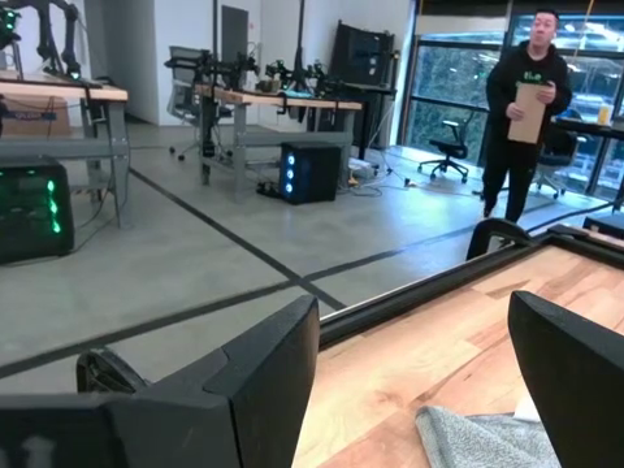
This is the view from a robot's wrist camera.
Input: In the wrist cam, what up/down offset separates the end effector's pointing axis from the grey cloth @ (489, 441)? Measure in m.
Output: Roughly 0.171 m down.
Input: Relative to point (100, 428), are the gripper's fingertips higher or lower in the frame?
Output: In the frame, the gripper's fingertips appear higher than point (100, 428).
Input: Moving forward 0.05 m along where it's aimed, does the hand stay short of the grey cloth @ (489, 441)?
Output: Yes.
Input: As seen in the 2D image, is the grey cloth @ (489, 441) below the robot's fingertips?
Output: Yes.
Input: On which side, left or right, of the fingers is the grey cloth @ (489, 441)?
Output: It's right for the grey cloth @ (489, 441).
